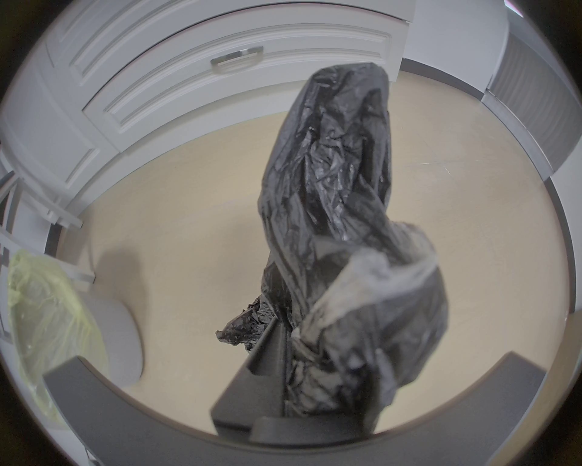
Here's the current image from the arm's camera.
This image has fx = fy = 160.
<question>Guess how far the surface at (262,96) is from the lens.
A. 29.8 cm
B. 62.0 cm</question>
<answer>A. 29.8 cm</answer>
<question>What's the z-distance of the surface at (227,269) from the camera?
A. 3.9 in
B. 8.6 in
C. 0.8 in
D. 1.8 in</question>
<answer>B. 8.6 in</answer>
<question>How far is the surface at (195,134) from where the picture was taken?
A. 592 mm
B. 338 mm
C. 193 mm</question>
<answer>B. 338 mm</answer>
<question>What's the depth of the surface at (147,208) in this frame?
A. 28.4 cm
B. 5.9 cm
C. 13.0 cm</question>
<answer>A. 28.4 cm</answer>
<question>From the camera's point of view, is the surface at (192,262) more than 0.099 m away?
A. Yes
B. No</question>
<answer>A. Yes</answer>
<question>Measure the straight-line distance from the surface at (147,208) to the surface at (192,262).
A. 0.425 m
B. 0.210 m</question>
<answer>B. 0.210 m</answer>
